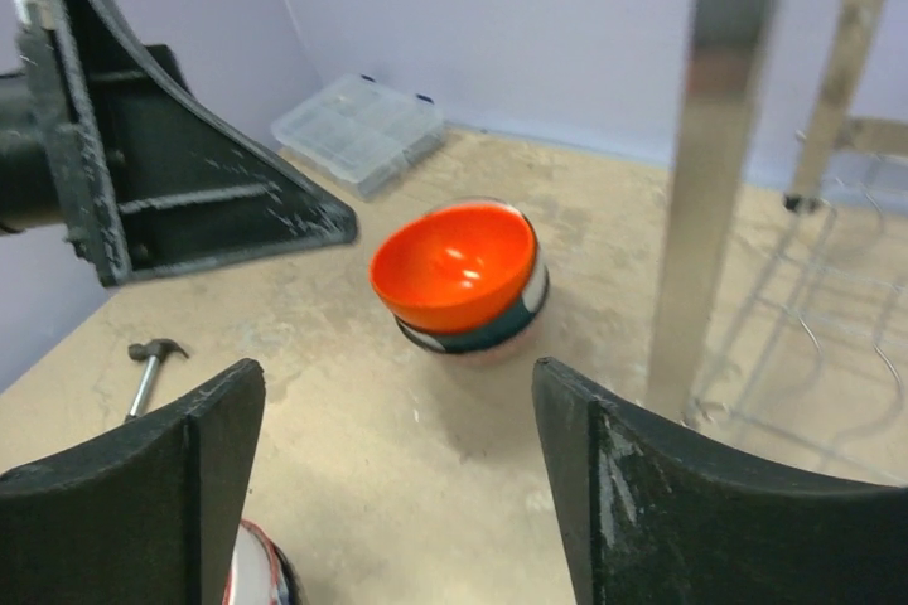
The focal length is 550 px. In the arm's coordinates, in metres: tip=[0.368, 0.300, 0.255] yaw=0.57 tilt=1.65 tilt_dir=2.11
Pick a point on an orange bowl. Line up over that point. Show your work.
Orange bowl: pixel (450, 265)
Going straight down, the gripper lands: below the picture
Error right in the picture ≈ -0.010 m
Error up in the picture ≈ 0.205 m
Picture right, in the arm's axes = (cos(yaw), sin(yaw)) = (cos(0.57), sin(0.57)) = (0.842, 0.540)
Picture up, in the arm's axes = (-sin(yaw), cos(yaw)) = (-0.540, 0.842)
Move = error right · picture right + error up · picture up = -0.010 · (0.842, 0.540) + 0.205 · (-0.540, 0.842) = (-0.119, 0.167) m
New position = tip + move = (0.368, 0.300) + (-0.119, 0.167) = (0.249, 0.467) m
Length of the move = √((-0.119)² + 0.167²) = 0.205 m
Lined up already (within 0.02 m)? 0.205 ≥ 0.02, so no
